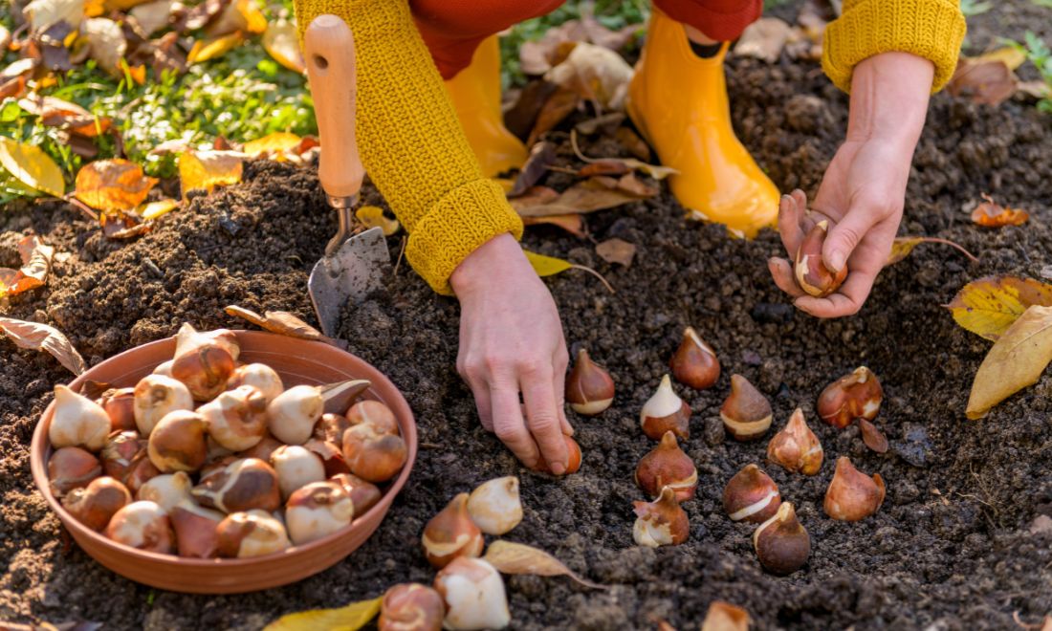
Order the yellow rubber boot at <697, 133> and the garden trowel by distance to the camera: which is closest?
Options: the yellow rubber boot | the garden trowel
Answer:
the garden trowel
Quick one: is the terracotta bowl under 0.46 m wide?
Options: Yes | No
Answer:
Yes
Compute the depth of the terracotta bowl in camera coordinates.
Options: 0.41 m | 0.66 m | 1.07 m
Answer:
1.07 m
